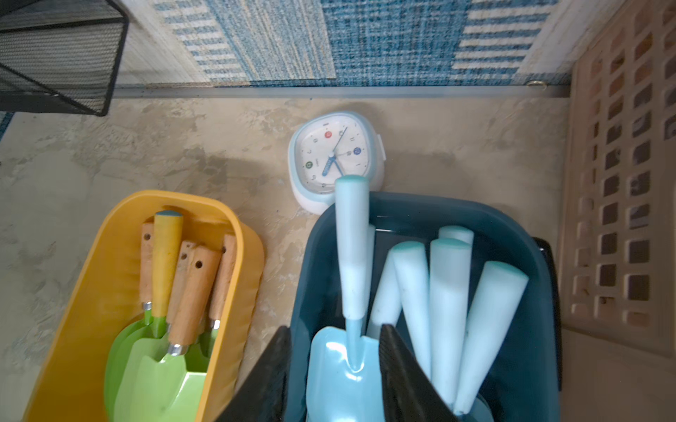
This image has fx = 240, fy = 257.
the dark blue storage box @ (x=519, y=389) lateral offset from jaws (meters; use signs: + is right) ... 0.123
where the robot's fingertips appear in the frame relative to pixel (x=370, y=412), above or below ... above
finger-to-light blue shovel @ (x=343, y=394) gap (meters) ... 0.122
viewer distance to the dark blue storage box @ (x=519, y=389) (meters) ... 0.157
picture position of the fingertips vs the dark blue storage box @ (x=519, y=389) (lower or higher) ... higher
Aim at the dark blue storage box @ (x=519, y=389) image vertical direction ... down
